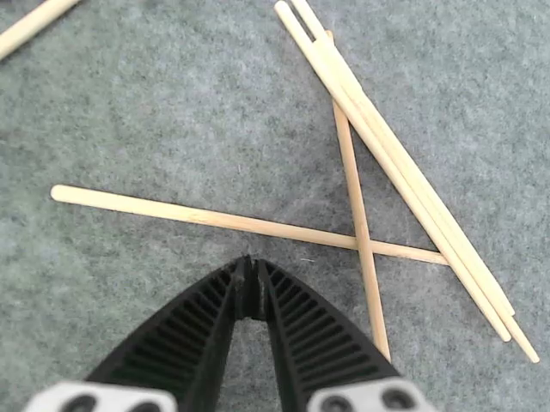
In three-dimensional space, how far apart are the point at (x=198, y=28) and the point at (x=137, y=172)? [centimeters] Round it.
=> Approximately 7 centimetres.
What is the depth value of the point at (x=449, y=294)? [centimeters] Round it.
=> Approximately 19 centimetres.
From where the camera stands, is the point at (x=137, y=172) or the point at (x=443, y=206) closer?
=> The point at (x=137, y=172).
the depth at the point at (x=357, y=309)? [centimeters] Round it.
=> Approximately 17 centimetres.
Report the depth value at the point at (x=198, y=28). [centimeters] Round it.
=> Approximately 17 centimetres.
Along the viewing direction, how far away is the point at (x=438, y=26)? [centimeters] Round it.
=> Approximately 22 centimetres.
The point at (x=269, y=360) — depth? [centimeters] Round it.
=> Approximately 15 centimetres.
